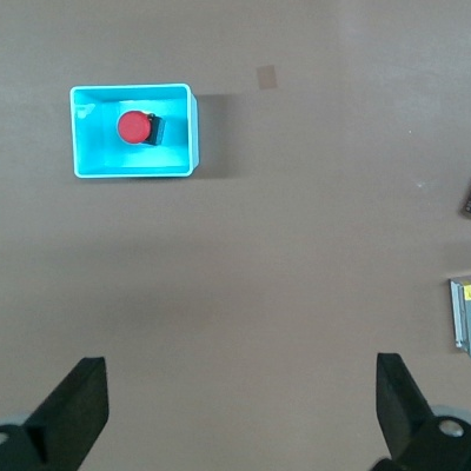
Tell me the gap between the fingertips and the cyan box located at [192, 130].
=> 423 millimeters
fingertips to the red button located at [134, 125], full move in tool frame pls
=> left: 151 millimeters, then up: 109 millimeters, then forward: 376 millimeters
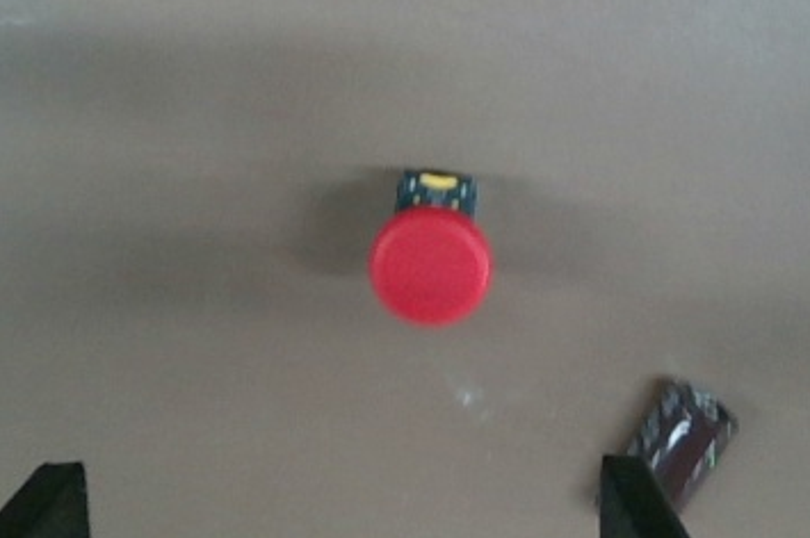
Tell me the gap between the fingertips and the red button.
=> 115 millimeters
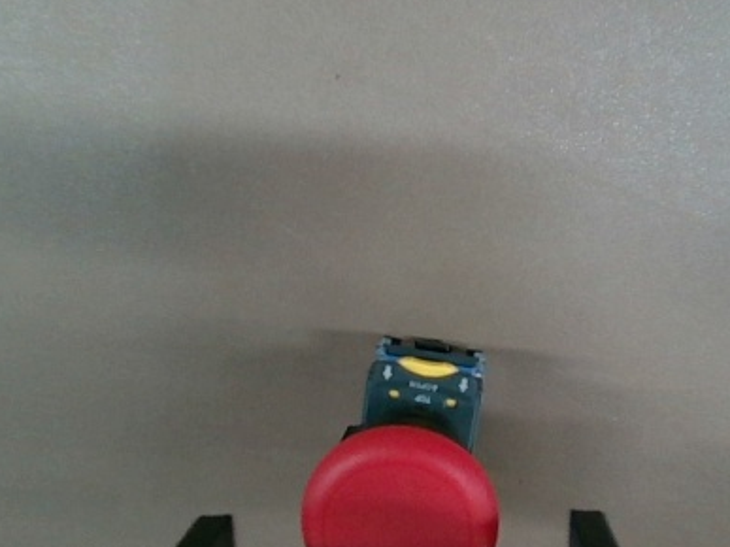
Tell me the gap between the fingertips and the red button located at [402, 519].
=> 30 millimeters
